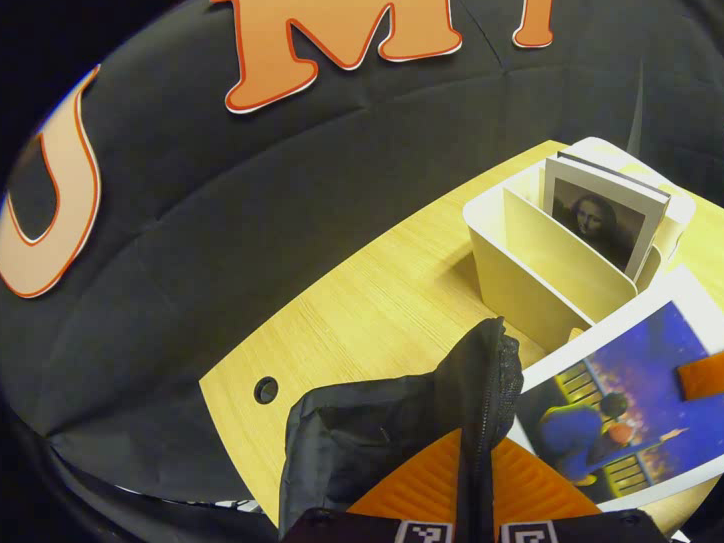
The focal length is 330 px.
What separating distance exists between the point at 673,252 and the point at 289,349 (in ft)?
2.332

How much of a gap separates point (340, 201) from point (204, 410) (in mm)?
562

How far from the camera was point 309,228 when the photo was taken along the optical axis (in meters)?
0.539

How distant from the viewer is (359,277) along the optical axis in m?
0.606

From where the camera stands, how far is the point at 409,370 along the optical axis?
441 millimetres

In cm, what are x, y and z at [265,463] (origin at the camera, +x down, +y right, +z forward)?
(32.8, -18.4, 41.4)

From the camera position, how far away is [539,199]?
1.355 feet

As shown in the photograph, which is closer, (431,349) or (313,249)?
(431,349)

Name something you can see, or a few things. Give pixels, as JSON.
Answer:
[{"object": "schoolbag", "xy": [387, 423]}]

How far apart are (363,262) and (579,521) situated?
0.595 metres

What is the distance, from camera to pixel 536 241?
38.8 cm

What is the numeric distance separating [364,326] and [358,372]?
91 mm

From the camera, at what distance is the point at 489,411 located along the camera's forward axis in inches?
4.45

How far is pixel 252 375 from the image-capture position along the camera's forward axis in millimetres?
544

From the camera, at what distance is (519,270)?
1.049 feet

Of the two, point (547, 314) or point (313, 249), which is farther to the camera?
point (313, 249)

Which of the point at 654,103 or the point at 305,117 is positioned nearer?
the point at 305,117

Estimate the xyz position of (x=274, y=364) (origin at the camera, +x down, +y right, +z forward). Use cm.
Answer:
(17.9, -16.6, 54.2)
